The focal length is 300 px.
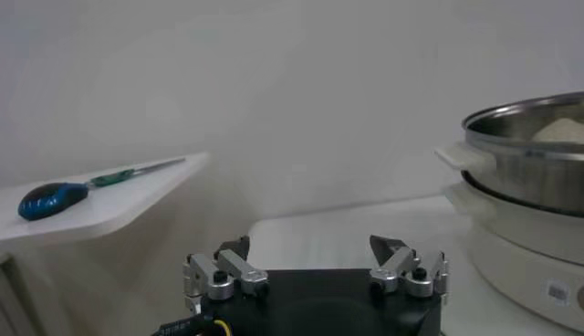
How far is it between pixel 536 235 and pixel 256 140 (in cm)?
53.9

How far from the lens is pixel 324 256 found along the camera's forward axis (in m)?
0.557

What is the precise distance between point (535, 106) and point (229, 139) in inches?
22.95

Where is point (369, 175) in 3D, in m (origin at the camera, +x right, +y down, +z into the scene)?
(0.177, 0.012, 0.715)

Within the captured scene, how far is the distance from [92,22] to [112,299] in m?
0.772

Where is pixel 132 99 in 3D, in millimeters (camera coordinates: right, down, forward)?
(-377, -164, 692)

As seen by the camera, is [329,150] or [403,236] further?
[329,150]

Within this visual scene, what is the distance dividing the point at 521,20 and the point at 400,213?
1.490 feet

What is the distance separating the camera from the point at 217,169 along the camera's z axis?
2.412ft

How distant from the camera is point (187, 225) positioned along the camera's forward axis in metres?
0.796

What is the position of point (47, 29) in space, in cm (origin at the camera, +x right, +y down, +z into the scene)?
(-54.4, -31.0, 65.4)

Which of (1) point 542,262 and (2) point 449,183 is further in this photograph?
(2) point 449,183

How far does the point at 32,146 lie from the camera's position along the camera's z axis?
2.440 feet

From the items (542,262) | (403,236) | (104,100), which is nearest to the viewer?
(542,262)

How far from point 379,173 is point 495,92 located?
0.975 ft

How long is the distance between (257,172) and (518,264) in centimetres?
53.2

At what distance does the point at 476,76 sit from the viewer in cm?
63.1

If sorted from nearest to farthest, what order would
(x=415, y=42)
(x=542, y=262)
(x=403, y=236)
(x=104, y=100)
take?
(x=542, y=262) → (x=403, y=236) → (x=415, y=42) → (x=104, y=100)

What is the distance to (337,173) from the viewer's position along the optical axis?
0.719 metres

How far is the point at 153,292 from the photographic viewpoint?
888mm

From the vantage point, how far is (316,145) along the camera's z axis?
701mm

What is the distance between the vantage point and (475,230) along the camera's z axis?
42.6 centimetres
